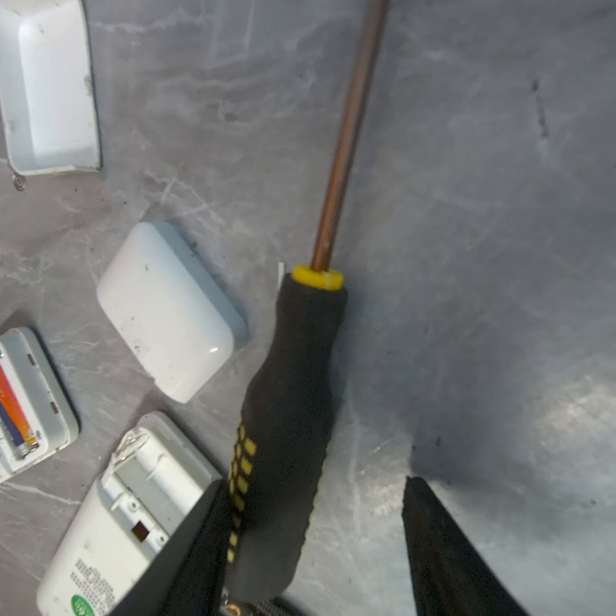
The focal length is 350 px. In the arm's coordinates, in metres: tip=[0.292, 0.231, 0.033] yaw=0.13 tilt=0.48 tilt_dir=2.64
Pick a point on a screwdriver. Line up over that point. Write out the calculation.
Screwdriver: pixel (289, 399)
Going straight down, the gripper lands at: (318, 487)
Offset right in the picture ≈ -0.007 m
Offset up in the picture ≈ 0.026 m
Picture right, in the arm's axes = (cos(yaw), sin(yaw)) = (cos(0.13), sin(0.13)) = (0.992, 0.130)
Picture up, in the arm's axes = (-sin(yaw), cos(yaw)) = (-0.130, 0.992)
Move = offset right × picture right + offset up × picture up = -0.007 × (0.992, 0.130) + 0.026 × (-0.130, 0.992) = (-0.010, 0.025) m
Goal = tip + move = (0.292, 0.231) + (-0.010, 0.025) = (0.282, 0.256) m
Length of the move = √((-0.010)² + 0.025²) = 0.027 m
Already lined up (within 0.02 m)? 0.027 ≥ 0.02, so no
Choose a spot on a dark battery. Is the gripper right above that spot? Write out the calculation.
Dark battery: pixel (0, 404)
Going straight down, the gripper lands at: (318, 487)
Offset right in the picture ≈ -0.153 m
Offset up in the picture ≈ -0.004 m
Picture right, in the arm's axes = (cos(yaw), sin(yaw)) = (cos(0.13), sin(0.13)) = (0.992, 0.130)
Picture up, in the arm's axes = (-sin(yaw), cos(yaw)) = (-0.130, 0.992)
Move = offset right × picture right + offset up × picture up = -0.153 × (0.992, 0.130) + (-0.004) × (-0.130, 0.992) = (-0.151, -0.024) m
Goal = tip + move = (0.292, 0.231) + (-0.151, -0.024) = (0.141, 0.207) m
Length of the move = √((-0.151)² + (-0.024)²) = 0.153 m
Lined up (within 0.02 m)? 0.153 ≥ 0.02, so no
